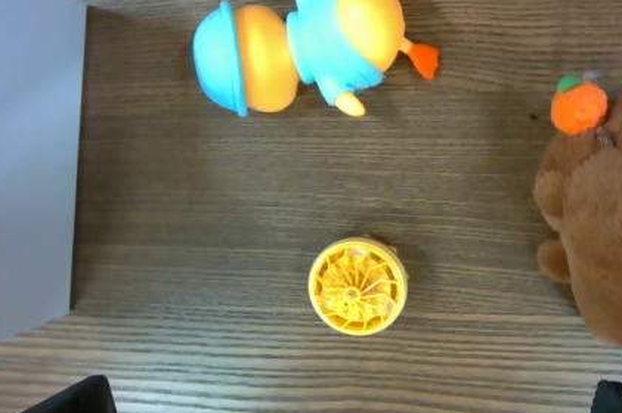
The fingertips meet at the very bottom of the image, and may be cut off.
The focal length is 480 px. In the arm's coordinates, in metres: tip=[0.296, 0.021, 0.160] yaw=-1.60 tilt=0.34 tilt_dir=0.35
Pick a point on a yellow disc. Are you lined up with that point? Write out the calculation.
Yellow disc: pixel (358, 273)
Going straight down, the gripper lands at: (395, 262)
Gap right in the picture ≈ -0.019 m
Gap up in the picture ≈ -0.007 m
Picture right, in the arm's axes = (cos(yaw), sin(yaw)) = (cos(-1.60), sin(-1.60)) = (-0.029, -1.000)
Picture up, in the arm's axes = (-sin(yaw), cos(yaw)) = (1.000, -0.029)
Move = gap right * picture right + gap up * picture up = -0.019 * (-0.029, -1.000) + (-0.007) * (1.000, -0.029) = (-0.006, 0.019) m
Target = tip + move = (0.296, 0.021) + (-0.006, 0.019) = (0.290, 0.040) m
Distance to move = sqrt((-0.006)^2 + 0.019^2) = 0.01992 m
Lined up (within 0.02 m)? 0.01992 < 0.02, so yes
